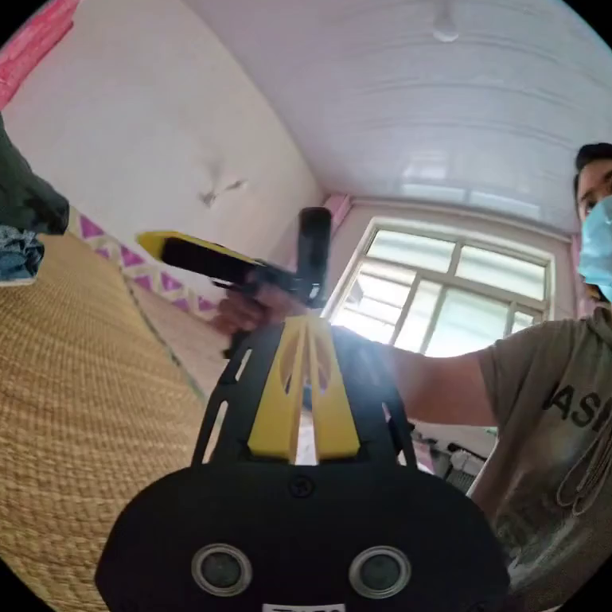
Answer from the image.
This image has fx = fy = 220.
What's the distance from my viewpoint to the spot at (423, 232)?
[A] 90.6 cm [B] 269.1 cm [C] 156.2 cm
B
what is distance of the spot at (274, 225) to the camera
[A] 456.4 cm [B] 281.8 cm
B
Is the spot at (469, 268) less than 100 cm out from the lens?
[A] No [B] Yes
A
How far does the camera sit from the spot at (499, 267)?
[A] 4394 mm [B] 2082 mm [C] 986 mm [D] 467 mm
B
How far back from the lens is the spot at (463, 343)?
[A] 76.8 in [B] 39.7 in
A
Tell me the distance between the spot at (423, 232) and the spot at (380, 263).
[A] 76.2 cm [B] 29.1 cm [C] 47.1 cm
A
